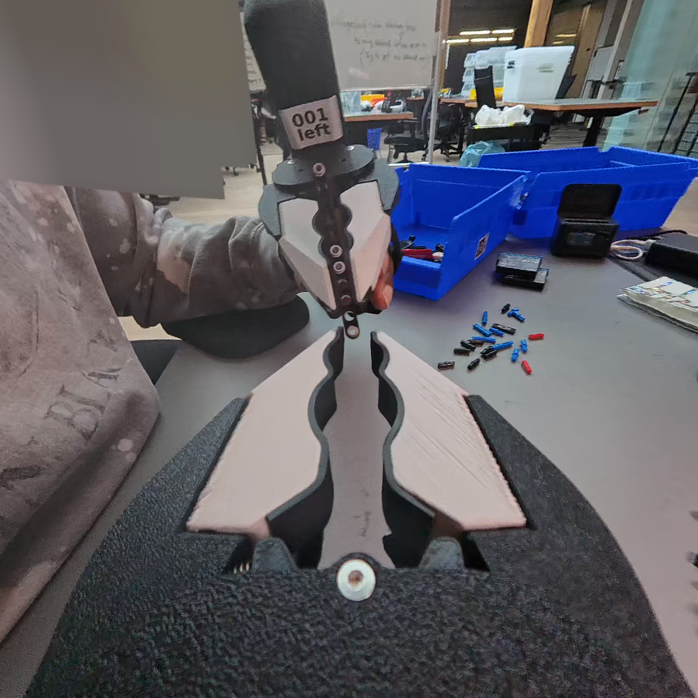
- Seen from the camera, which is farther off, the beam at (x=337, y=263) or the booklet at (x=686, y=307)?
- The booklet
- Seen from the camera, which is farther off, the point at (x=364, y=100) or the point at (x=481, y=228)?
- The point at (x=364, y=100)
- Seen from the camera, which is farther off, the point at (x=421, y=105) or the point at (x=689, y=496)?
- The point at (x=421, y=105)
- Seen from the camera, which is farther off, the point at (x=273, y=189) or the point at (x=686, y=599)?
- The point at (x=273, y=189)
- From the camera, how far is the point at (x=50, y=478)?
- 18.4 cm
